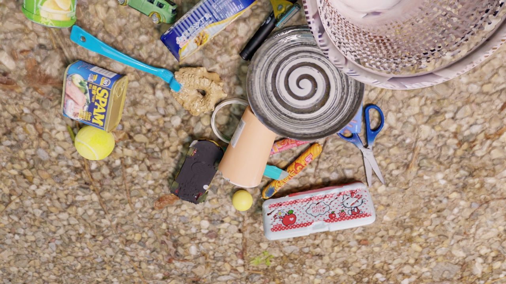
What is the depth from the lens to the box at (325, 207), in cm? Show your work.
Edges: (263, 220), (372, 201)
True size across the line of sight ≈ 20.6 cm
Apparent size = sqrt((372 - 263)^2 + (220 - 201)^2) = 111 px
Focal length ≈ 360 px
Distance from the camera = focal length * true size / apparent size = 360 * 20.6 / 111 = 66.8 cm
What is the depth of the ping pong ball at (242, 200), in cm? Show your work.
Edges: (242, 189), (242, 211)
True size across the line of sight ≈ 4.2 cm
Apparent size = 211 - 189 = 22 px
Distance from the camera = focal length * true size / apparent size = 360 * 4.2 / 22 = 68.7 cm
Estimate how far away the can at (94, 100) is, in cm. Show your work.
Edges: (63, 84), (123, 106)
True size across the line of sight ≈ 10.8 cm
Apparent size = sqrt((123 - 63)^2 + (106 - 84)^2) = 64 px
Distance from the camera = focal length * true size / apparent size = 360 * 10.8 / 64 = 60.8 cm
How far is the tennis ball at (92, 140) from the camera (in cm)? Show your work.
Edges: (74, 142), (115, 142)
True size across the line of sight ≈ 7.2 cm
Apparent size = 115 - 74 = 41 px
Distance from the camera = focal length * true size / apparent size = 360 * 7.2 / 41 = 63.2 cm
